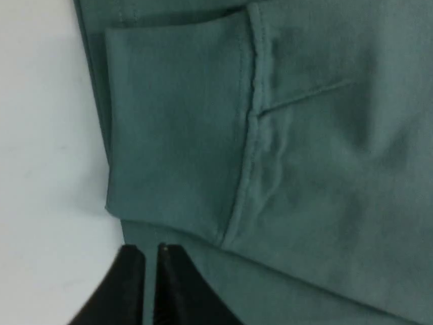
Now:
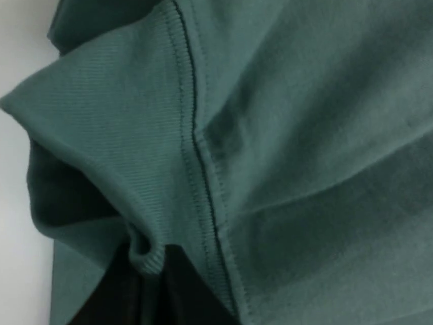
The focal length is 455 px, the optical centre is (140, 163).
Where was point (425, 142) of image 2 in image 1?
out of view
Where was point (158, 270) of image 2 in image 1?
on the gripper
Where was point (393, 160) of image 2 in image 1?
out of view
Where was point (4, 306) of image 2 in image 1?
out of view
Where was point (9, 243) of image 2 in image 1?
out of view
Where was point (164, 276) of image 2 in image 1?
on the gripper
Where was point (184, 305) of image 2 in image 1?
on the gripper
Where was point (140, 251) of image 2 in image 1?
on the gripper
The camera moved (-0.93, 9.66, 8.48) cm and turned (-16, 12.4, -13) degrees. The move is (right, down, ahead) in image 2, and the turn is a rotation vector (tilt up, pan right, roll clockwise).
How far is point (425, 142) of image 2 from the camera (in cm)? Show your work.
Same point in image 1: out of view, so can't triangulate
Estimated depth ≈ 17.4 cm
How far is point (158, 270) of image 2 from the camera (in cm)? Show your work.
Same point in image 1: it moves with the camera, so can't triangulate
Estimated depth ≈ 10.0 cm
